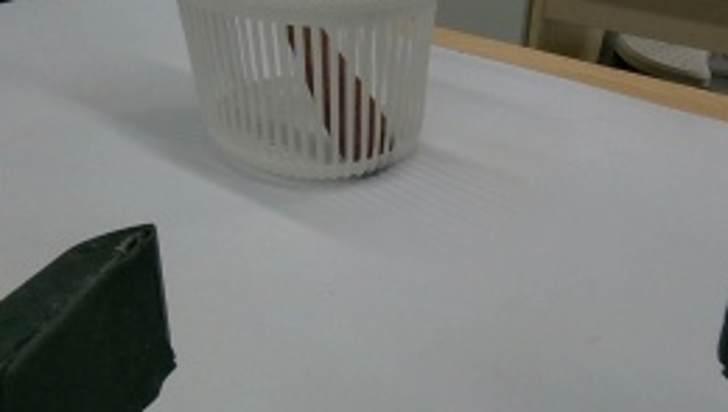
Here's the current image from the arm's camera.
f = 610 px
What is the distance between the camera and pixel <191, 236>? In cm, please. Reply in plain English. Pixel <191, 236> lies at roughly 27.7 cm from the camera.
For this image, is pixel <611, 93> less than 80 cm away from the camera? yes
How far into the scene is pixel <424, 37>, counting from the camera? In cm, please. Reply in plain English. The distance from the camera to pixel <424, 37> is 29.2 cm.
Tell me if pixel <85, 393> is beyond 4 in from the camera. no
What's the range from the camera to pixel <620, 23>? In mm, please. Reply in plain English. Along the camera's viewing axis, pixel <620, 23> is 1377 mm out.
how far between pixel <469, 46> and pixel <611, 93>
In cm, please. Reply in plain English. The segment joining pixel <469, 46> and pixel <611, 93> has a length of 14.6 cm.
